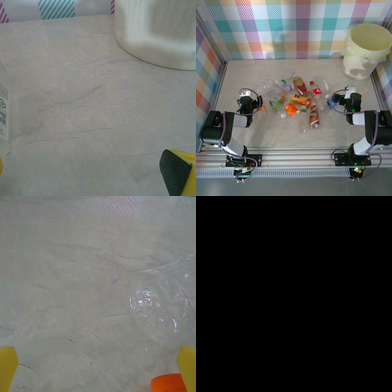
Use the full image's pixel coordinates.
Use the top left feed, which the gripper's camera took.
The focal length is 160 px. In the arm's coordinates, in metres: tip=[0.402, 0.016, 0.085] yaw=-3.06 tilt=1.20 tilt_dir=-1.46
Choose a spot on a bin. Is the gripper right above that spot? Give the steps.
Bin: pixel (166, 32)
Going straight down, the gripper lands at: (87, 189)
Offset right in the picture ≈ 0.115 m
Offset up in the picture ≈ 0.170 m
Picture right, in the arm's axes = (cos(yaw), sin(yaw)) = (cos(-3.06), sin(-3.06)) = (-0.997, -0.082)
Picture up, in the arm's axes = (-sin(yaw), cos(yaw)) = (0.082, -0.997)
Move = offset right · picture right + offset up · picture up = 0.115 · (-0.997, -0.082) + 0.170 · (0.082, -0.997) = (-0.101, -0.179) m
New position = tip + move = (0.402, 0.016) + (-0.101, -0.179) = (0.301, -0.163) m
Length of the move = √((-0.101)² + (-0.179)²) = 0.206 m
Lined up (within 0.02 m)? 0.206 ≥ 0.02, so no
